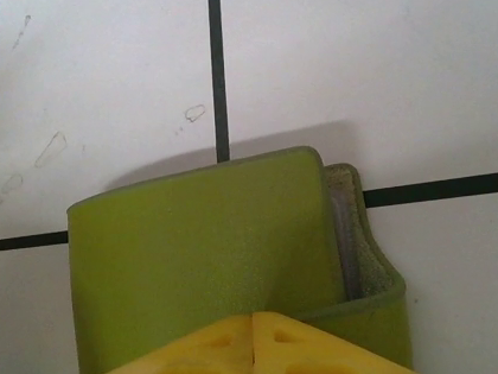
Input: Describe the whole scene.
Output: A green, pouch-like object with an open pocket on its right side sits on white tiles with dark lines between them. Yellow gripper fingers reach in from the bottom edge. A few small marks or drops are visible on the tiles at the left.
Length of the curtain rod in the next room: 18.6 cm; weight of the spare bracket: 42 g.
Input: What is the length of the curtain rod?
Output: 18.6 cm
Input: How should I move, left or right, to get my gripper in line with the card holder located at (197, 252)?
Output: Left, as far as I can tell.
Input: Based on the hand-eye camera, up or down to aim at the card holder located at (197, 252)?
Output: Move the hand up.
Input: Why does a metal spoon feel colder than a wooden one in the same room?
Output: Metal conducts heat away from your hand faster than wood does.
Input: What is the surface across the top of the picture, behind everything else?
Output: White tiles with dark grout lines
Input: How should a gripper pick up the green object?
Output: Grip it gently by an edge and lift slowly, so that it doesn't get squashed or slip.
